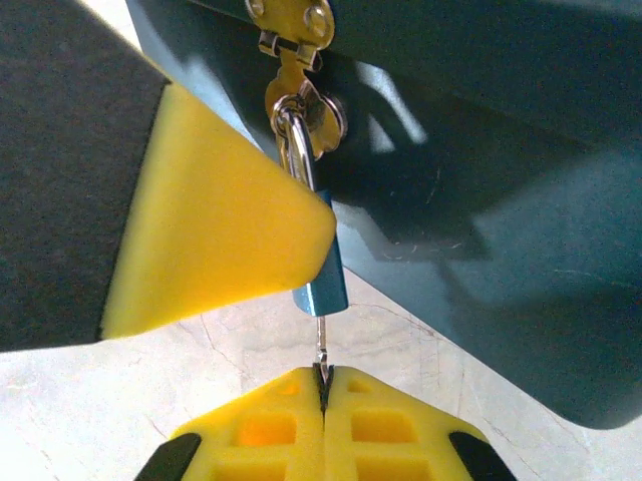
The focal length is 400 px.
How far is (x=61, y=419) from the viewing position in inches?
8.67

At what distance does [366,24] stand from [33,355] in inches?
10.95

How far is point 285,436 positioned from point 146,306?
37 millimetres

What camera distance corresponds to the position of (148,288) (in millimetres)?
55

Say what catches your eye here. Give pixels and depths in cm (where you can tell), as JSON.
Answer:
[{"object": "night sky", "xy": [482, 200]}, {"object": "small padlock", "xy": [324, 286], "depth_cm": 8.9}, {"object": "thin dark metal key", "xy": [321, 352]}, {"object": "pale marbled table", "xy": [120, 422], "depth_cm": 20.4}, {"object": "gold-toned metal hasp", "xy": [292, 29], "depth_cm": 7.9}]

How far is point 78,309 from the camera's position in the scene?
0.168ft

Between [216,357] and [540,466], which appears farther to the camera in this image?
[216,357]

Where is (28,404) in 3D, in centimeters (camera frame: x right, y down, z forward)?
(-17.2, 9.7, 23.4)

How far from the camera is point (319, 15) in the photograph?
0.073m

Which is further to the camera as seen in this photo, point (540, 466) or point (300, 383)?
point (540, 466)

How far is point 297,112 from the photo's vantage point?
9.0 cm

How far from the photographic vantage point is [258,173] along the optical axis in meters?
0.063

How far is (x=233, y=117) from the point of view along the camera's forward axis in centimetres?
12.6

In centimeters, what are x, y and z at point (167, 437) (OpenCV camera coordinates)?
(-7.3, 9.6, 19.1)

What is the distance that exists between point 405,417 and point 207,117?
5.9 centimetres

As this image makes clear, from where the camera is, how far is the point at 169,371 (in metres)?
0.202

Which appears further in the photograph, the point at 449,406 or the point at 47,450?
the point at 47,450
